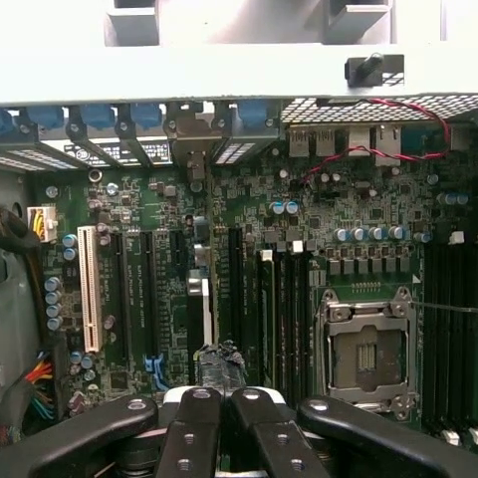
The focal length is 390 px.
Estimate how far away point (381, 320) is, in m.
0.284
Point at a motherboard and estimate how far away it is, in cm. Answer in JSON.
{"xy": [268, 259], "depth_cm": 25.9}
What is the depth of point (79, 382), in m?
0.280
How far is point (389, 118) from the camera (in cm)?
23.4
